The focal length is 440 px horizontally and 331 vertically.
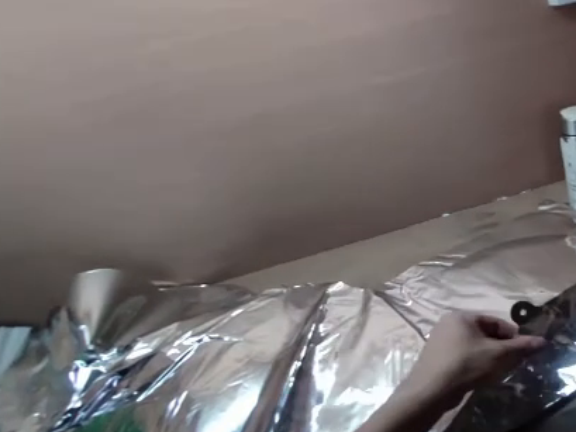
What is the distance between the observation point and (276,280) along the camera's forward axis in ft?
2.554

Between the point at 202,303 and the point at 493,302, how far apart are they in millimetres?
428

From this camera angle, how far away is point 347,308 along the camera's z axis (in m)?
0.577

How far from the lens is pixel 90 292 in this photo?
2.337 feet

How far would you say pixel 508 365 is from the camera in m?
0.330

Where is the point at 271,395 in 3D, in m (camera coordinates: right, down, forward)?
(-0.019, 0.243, 0.486)

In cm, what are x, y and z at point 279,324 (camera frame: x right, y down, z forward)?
(-1.1, 16.7, 56.1)

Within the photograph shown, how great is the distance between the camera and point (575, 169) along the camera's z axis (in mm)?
550

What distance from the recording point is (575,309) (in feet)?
1.237

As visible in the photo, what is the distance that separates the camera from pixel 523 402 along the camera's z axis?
1.181 ft

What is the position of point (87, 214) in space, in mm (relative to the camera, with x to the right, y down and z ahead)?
(-259, 5, 853)

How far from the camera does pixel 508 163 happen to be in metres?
0.668

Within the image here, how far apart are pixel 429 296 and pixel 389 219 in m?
0.255

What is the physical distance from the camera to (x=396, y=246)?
2.276 ft
